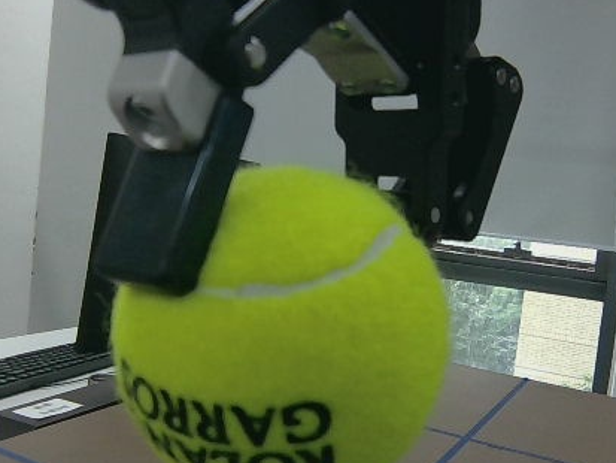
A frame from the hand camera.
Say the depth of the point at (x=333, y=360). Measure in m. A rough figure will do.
0.12 m.

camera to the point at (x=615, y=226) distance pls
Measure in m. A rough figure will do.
2.31 m.

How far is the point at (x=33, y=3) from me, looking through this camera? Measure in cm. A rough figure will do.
233 cm.

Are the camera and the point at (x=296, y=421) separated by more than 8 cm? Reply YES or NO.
YES.

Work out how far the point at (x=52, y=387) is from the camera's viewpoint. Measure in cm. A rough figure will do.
126 cm.

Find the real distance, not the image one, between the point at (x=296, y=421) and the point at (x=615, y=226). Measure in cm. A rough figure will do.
244 cm.

